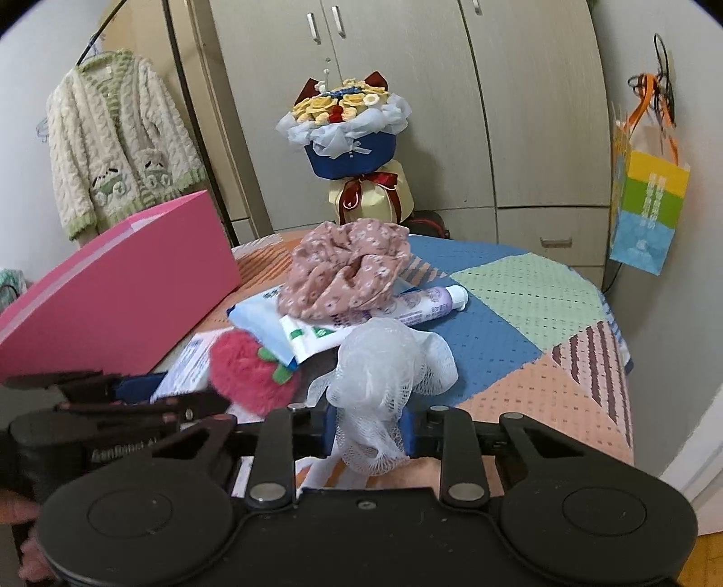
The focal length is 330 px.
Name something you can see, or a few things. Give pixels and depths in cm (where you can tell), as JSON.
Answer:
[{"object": "white mesh bath puff", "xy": [389, 366]}, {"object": "hanging cardigan", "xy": [118, 145], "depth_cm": 76.0}, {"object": "floral pink scrunchie", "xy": [348, 267], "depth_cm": 20.3}, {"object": "bouquet", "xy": [348, 131], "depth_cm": 57.2}, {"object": "coloured gift bag", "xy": [646, 212], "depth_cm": 35.7}, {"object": "purple tube", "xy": [429, 303], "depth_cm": 21.9}]

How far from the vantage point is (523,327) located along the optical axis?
212 mm

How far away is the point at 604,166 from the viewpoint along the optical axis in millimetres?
660

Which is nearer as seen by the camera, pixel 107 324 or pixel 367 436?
pixel 367 436

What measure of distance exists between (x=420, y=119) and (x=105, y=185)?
3.144 ft

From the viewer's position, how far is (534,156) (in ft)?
2.357

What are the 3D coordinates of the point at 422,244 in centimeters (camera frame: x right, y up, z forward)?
(6.3, 8.2, 36.2)

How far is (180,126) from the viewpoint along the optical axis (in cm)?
91.0

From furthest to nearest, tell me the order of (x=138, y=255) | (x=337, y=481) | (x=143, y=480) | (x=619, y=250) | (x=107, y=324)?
(x=619, y=250) → (x=138, y=255) → (x=107, y=324) → (x=337, y=481) → (x=143, y=480)

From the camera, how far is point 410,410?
10.4 cm

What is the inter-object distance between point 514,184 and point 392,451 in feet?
2.842

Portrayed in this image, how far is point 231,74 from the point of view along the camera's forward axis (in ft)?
2.501

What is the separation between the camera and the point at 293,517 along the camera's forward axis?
0.051 m

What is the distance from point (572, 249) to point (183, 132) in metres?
1.327

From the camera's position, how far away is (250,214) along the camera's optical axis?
119.0 centimetres

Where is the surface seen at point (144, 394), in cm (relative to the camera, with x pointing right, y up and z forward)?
(-15.4, -5.3, 19.3)

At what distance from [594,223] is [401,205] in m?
0.567

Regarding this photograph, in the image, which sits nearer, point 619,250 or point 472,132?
point 619,250
